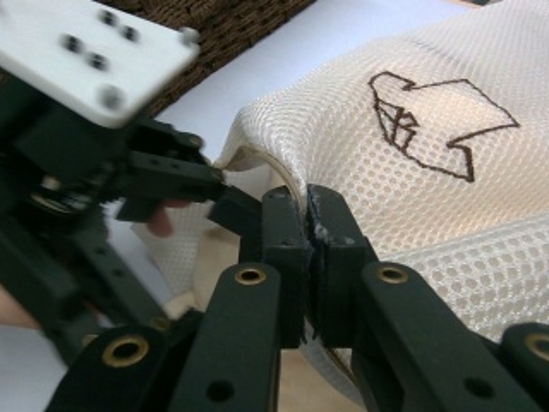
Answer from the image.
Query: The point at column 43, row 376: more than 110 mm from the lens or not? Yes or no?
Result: Yes.
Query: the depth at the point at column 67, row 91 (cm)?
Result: 9.0
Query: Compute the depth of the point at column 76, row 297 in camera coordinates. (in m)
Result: 0.117
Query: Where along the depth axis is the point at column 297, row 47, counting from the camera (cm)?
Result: 36.4
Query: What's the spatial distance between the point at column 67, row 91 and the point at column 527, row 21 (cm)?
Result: 28.0
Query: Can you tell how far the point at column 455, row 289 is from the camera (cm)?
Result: 10.7
